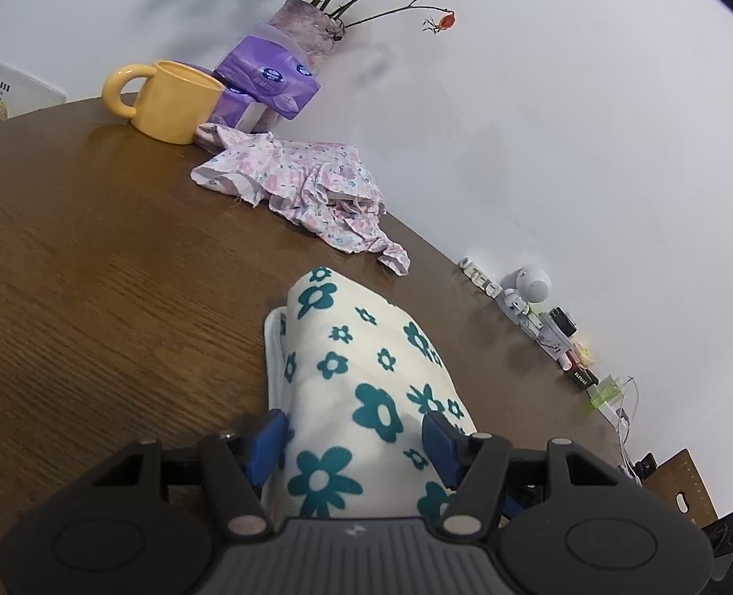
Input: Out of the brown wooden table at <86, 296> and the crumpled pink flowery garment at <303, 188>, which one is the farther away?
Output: the crumpled pink flowery garment
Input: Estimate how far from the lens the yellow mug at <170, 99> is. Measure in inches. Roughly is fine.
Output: roughly 12 inches
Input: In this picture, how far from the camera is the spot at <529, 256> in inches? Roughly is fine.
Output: roughly 31 inches
